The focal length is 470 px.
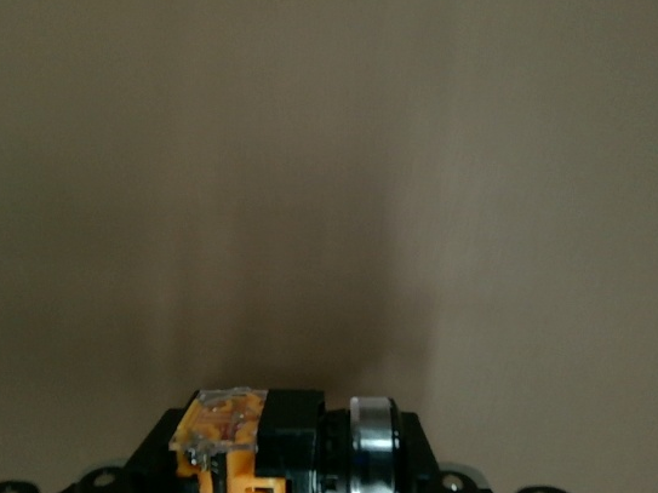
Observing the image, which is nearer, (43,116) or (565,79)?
(565,79)

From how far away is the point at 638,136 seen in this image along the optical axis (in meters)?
0.21

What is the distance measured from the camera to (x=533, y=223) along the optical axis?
21.3cm

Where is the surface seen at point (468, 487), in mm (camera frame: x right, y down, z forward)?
(33, 57, 108)

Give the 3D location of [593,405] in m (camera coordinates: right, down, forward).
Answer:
(0.120, 0.072, 0.210)

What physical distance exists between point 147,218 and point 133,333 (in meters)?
0.06

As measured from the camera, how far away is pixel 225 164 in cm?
22.7

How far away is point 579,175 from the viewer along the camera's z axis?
21.2cm

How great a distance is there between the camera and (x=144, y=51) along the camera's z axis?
0.23 metres

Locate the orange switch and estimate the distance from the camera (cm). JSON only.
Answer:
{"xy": [281, 462], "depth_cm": 12.3}

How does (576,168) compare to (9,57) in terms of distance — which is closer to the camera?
(576,168)

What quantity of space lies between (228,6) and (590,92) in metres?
0.17

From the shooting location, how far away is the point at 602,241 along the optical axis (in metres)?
0.21

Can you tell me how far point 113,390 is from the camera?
0.23 metres

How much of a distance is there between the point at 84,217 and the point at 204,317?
0.261 feet

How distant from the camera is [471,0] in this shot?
217 millimetres

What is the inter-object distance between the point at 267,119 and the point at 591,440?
21.2 centimetres
